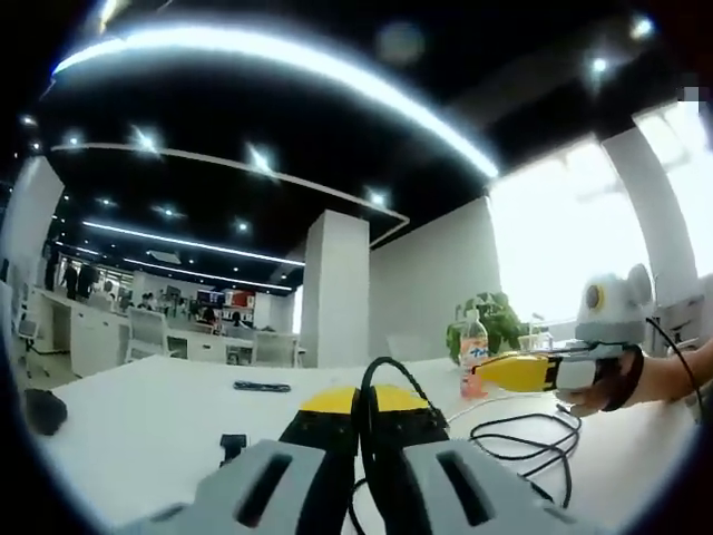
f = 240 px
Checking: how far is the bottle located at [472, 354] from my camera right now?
The camera is 17.8 in from the bottle located at [472, 354].
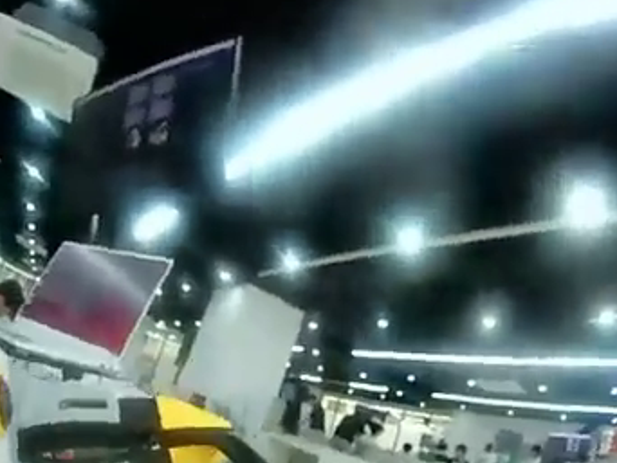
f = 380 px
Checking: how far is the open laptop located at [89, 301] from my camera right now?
The camera is 27.0 in from the open laptop located at [89, 301].
